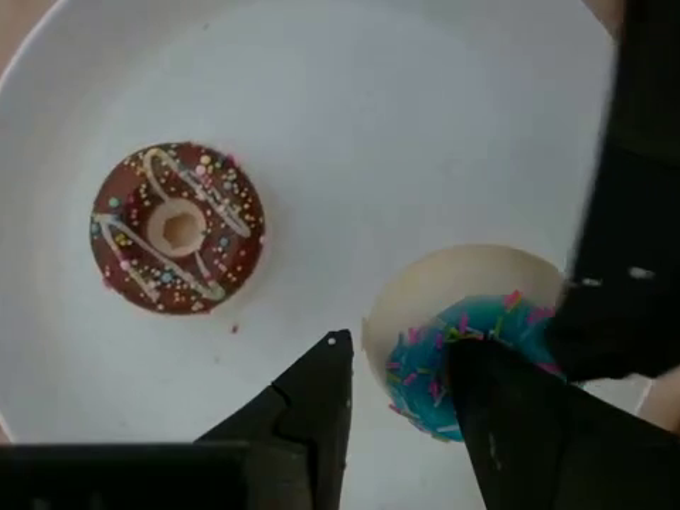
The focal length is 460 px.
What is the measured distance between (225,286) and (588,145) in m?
0.119

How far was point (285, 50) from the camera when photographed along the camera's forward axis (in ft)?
0.444

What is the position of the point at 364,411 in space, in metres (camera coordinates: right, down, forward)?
(0.008, 0.050, 0.145)

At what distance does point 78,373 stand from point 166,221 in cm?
5.2

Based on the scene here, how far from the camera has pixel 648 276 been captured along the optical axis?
0.076m

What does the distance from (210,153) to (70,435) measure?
0.090m

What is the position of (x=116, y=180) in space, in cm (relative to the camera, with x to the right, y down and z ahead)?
(-5.7, -1.9, 11.9)

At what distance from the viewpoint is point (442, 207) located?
14.4cm

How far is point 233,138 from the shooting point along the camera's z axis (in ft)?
0.447

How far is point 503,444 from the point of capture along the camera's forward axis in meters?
0.075

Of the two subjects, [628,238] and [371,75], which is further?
[371,75]

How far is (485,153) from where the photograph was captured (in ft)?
0.470

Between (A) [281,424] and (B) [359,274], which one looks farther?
(B) [359,274]

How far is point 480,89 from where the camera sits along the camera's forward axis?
14.1cm

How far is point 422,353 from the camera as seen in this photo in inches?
4.01

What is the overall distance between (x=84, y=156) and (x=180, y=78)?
0.113 ft

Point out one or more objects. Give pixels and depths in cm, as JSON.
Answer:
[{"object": "tiny brown donut", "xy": [176, 225], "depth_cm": 12.6}, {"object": "white plate", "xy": [366, 85], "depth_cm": 13.9}]
